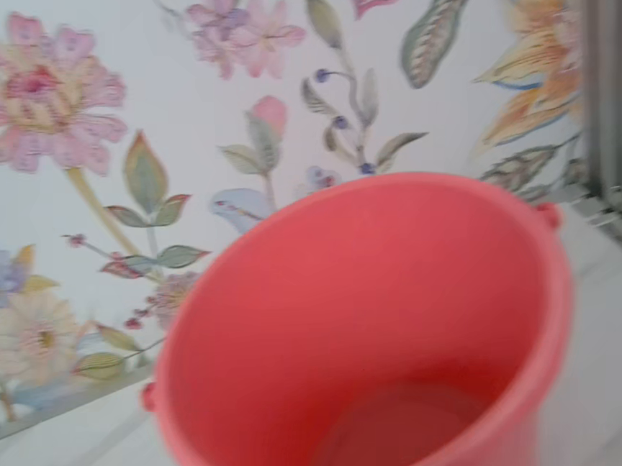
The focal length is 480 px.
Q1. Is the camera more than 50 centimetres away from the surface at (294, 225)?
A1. No

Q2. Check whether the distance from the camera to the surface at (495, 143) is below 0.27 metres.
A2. No

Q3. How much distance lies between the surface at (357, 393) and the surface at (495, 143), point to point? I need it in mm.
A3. Around 288 millimetres

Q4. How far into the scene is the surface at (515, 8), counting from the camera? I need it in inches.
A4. Around 18 inches

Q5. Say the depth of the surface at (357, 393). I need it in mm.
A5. Around 396 millimetres

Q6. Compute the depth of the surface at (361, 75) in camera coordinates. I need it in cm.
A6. Around 47 centimetres

